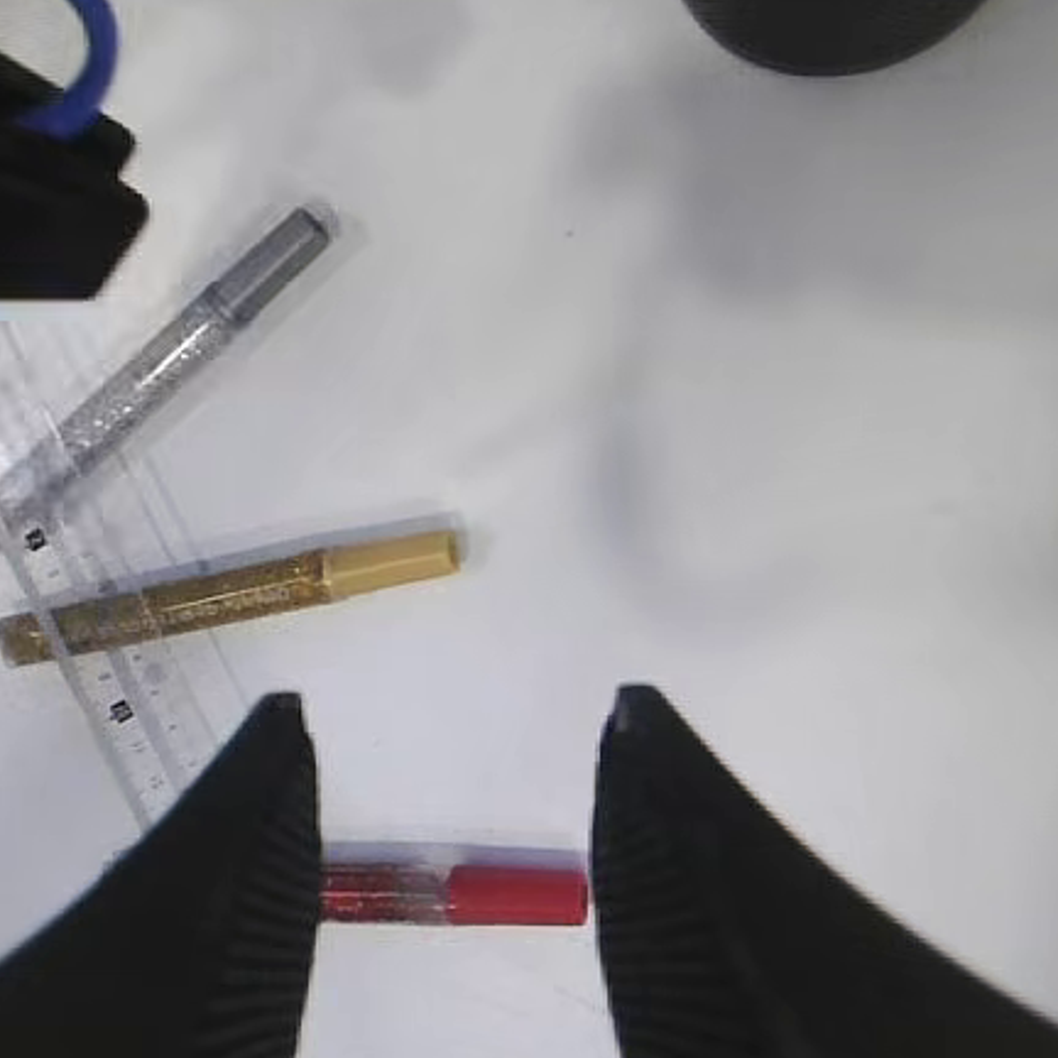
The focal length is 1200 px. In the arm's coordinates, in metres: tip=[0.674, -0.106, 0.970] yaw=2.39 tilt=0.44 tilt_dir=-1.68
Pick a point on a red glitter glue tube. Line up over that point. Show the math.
Red glitter glue tube: at (366, 895)
Spot straight below the gripper: (632, 520)
Gap right in the picture ≈ -0.065 m
Gap up in the picture ≈ -0.095 m
Picture right, in the arm's axes = (cos(yaw), sin(yaw)) = (cos(2.39), sin(2.39)) = (-0.731, 0.683)
Picture up, in the arm's axes = (-sin(yaw), cos(yaw)) = (-0.683, -0.731)
Move = gap right × picture right + gap up × picture up = -0.065 × (-0.731, 0.683) + (-0.095) × (-0.683, -0.731) = (0.112, 0.025) m
Target = tip + move = (0.674, -0.106) + (0.112, 0.025) = (0.786, -0.081) m
Distance to move = √(0.112² + 0.025²) = 0.115 m
Already lined up (within 0.02 m)? 0.115 ≥ 0.02, so no
